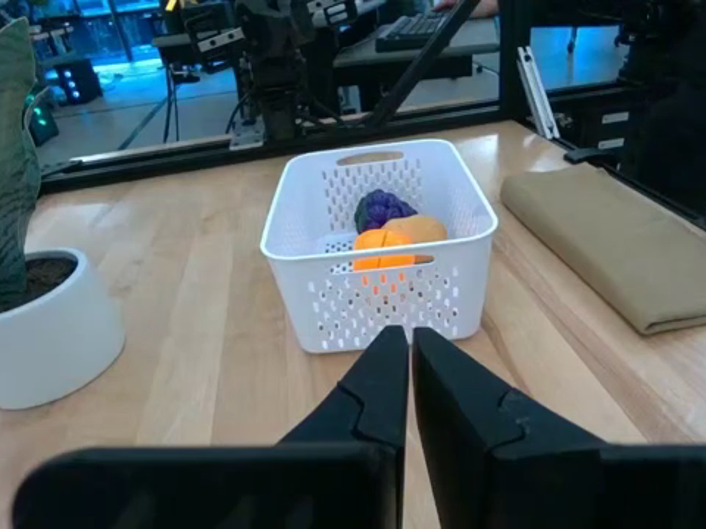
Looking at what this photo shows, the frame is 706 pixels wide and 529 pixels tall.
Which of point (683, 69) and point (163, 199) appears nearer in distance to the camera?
point (163, 199)

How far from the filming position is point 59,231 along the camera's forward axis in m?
0.58

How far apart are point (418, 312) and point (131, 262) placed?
32.5cm

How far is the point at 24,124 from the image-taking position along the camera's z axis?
0.28 meters

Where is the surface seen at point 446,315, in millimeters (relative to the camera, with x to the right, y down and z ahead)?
(63, 34, 316)

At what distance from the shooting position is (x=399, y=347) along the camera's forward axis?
0.09 metres

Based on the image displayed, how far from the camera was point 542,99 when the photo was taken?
2.221 feet

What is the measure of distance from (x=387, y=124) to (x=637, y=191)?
0.39 m

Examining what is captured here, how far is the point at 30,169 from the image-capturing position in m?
0.30

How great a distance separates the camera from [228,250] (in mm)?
488

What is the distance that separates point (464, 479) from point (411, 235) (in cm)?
31.2

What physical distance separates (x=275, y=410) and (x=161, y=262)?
0.25 meters

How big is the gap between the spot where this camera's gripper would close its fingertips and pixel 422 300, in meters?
0.20

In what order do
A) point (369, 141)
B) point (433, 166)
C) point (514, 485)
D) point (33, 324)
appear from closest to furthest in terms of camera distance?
point (514, 485)
point (33, 324)
point (433, 166)
point (369, 141)

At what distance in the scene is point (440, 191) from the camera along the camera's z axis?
457 mm

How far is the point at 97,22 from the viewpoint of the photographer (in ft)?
14.46

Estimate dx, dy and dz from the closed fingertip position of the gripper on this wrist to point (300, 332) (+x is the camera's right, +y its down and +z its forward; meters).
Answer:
(-0.049, 0.026, 0.215)

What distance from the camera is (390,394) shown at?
0.07 meters

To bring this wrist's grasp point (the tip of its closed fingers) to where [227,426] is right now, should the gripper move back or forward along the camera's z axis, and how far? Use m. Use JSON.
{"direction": "forward", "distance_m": 0.182}

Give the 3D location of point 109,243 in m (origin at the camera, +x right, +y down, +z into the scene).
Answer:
(-0.270, -0.023, 0.537)

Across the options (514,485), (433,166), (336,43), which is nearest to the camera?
(514,485)

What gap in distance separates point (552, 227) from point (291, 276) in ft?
0.80

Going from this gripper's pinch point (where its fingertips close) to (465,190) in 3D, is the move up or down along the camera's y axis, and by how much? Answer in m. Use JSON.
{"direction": "up", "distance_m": 0.080}

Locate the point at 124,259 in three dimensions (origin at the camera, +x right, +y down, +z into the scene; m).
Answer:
(-0.237, -0.005, 0.500)

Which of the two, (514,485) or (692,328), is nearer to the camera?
(514,485)

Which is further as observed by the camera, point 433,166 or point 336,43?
point 336,43

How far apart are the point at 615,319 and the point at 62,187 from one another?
0.73m
